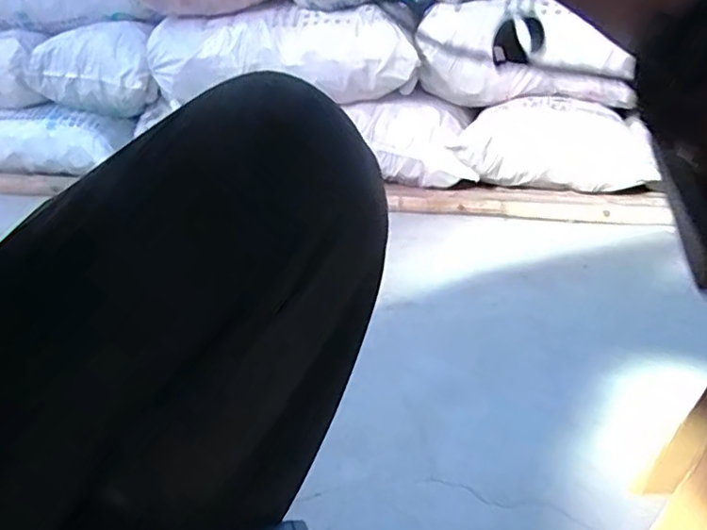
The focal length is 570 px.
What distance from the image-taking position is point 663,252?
4.811 ft

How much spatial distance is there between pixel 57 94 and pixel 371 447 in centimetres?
190.7

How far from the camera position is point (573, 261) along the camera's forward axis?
138.1 cm

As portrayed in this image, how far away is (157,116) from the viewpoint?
202.8cm

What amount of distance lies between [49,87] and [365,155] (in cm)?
211.4

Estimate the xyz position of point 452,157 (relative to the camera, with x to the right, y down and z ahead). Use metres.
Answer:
(0.308, -0.335, 1.789)

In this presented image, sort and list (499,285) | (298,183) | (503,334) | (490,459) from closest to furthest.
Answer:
(298,183)
(490,459)
(503,334)
(499,285)

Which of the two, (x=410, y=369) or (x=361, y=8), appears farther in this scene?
(x=361, y=8)

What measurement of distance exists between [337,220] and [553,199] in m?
1.55

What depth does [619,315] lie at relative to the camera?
111.6 cm

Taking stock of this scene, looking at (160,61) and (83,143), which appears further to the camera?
(83,143)

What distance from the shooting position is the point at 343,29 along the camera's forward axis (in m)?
1.71

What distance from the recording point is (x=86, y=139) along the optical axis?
213.0cm

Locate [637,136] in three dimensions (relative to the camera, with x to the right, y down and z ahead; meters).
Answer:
(0.879, -0.398, 1.769)

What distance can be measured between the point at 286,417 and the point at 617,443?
0.55 metres

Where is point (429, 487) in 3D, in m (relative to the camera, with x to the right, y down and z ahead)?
(0.091, 0.267, 0.687)

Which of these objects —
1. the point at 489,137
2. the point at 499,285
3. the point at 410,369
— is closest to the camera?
the point at 410,369

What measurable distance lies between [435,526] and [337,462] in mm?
153

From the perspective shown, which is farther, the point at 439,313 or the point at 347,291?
the point at 439,313

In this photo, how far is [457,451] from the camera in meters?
0.75

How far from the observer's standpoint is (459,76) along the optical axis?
6.166 feet

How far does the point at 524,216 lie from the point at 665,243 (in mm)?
411

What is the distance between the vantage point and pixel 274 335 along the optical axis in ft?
1.29
